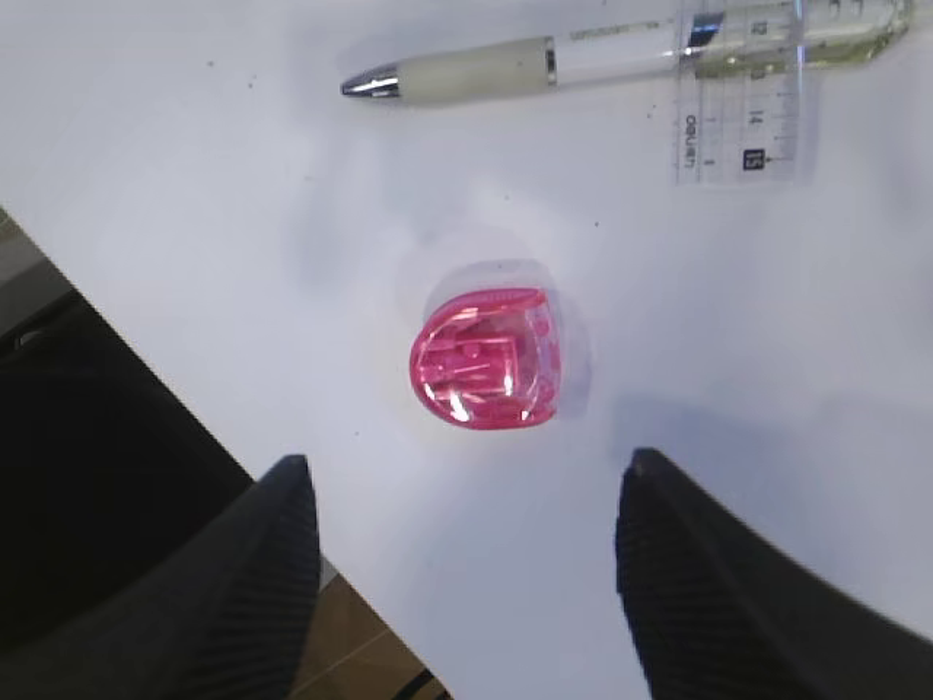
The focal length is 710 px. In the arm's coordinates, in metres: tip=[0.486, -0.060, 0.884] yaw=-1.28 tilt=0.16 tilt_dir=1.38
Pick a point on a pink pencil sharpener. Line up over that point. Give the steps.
Pink pencil sharpener: at (484, 359)
Going straight down, the gripper lands at: (495, 324)
Error right in the image ≈ -0.003 m
Error up in the image ≈ -0.010 m
Image right, in the arm's axes = (cos(yaw), sin(yaw)) = (cos(-1.28), sin(-1.28)) = (0.287, -0.958)
Image up, in the arm's axes = (-sin(yaw), cos(yaw)) = (0.958, 0.287)
Move = error right × image right + error up × image up = -0.003 × (0.287, -0.958) + (-0.010) × (0.958, 0.287) = (-0.010, 0.000) m
Target = tip + move = (0.486, -0.060) + (-0.010, 0.000) = (0.476, -0.060) m
Distance to move = √((-0.010)² + 0.000²) = 0.010 m
Lined up already (within 0.02 m)? 0.010 < 0.02, so yes
